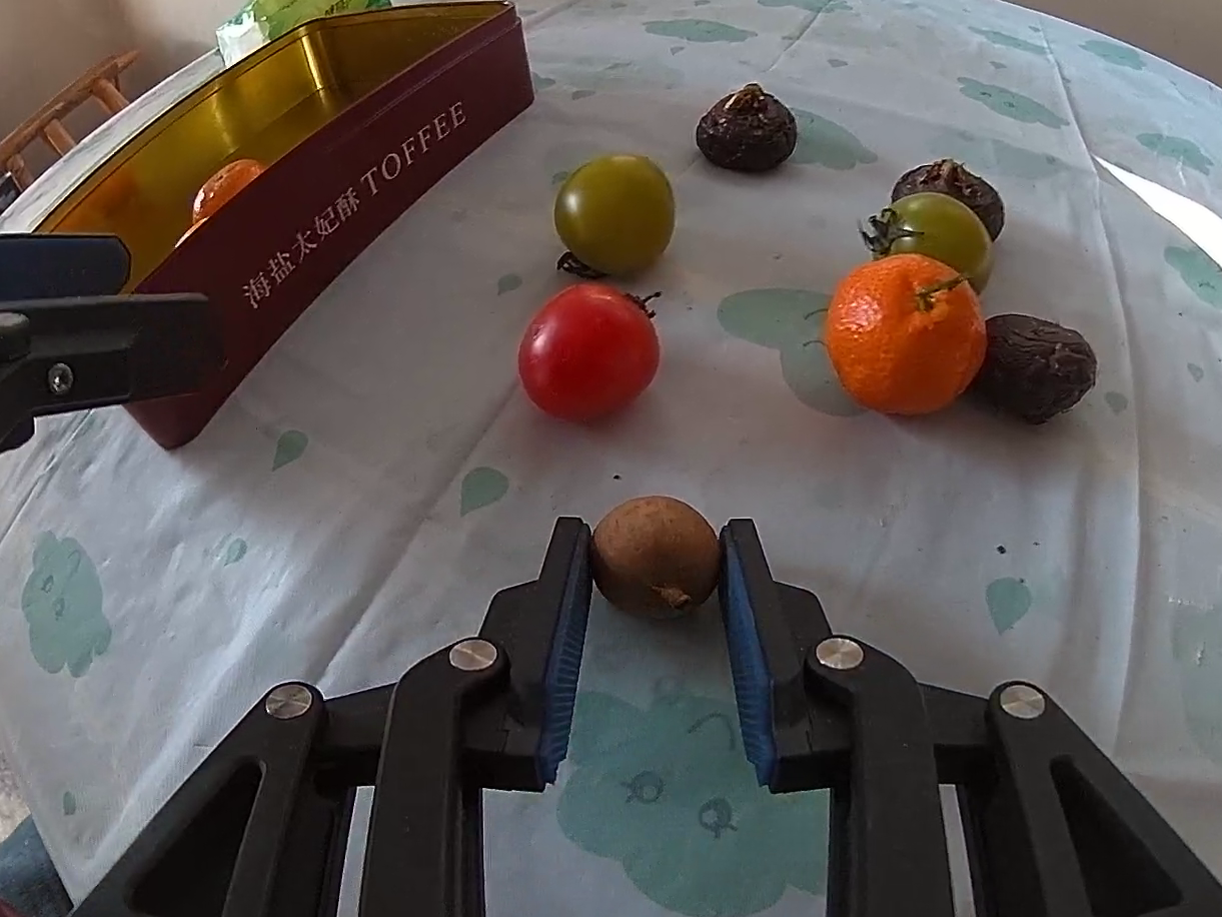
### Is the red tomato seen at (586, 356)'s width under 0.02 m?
No

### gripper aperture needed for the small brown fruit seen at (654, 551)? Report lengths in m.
0.024

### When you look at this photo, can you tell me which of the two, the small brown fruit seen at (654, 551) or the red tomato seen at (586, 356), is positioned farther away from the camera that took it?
red tomato

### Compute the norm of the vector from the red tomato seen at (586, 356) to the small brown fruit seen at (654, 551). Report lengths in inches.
2.0

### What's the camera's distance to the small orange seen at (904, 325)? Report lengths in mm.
127

